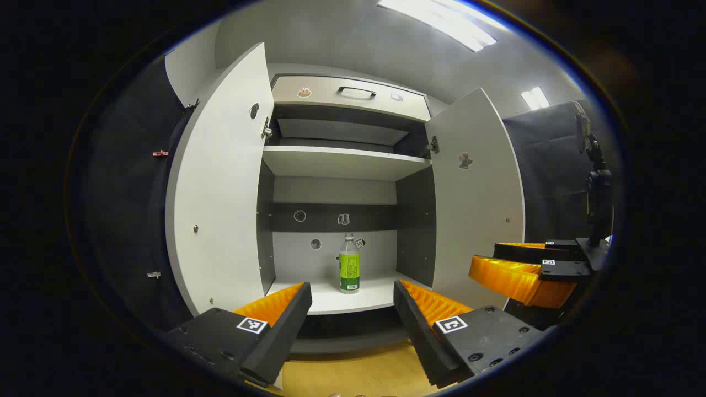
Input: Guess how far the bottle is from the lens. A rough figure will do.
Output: 48 centimetres
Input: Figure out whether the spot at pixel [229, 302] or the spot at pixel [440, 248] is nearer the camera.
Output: the spot at pixel [229, 302]
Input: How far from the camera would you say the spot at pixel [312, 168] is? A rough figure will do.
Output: 56 centimetres
